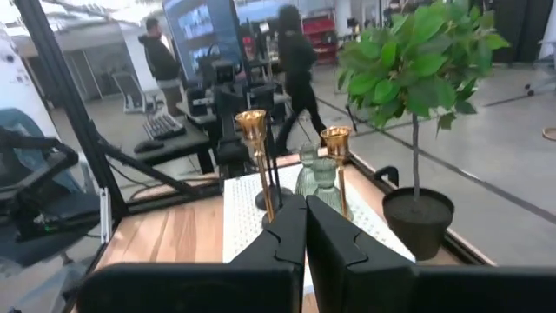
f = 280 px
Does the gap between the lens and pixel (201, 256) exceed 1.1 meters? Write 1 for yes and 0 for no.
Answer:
0
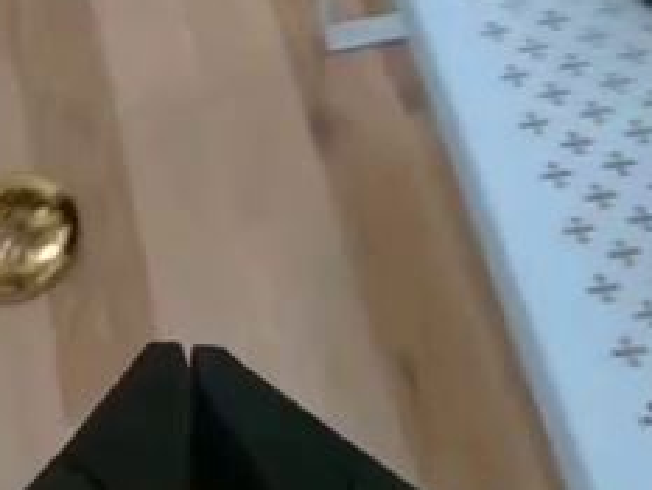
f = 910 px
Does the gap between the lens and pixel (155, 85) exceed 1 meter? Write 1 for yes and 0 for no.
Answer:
0
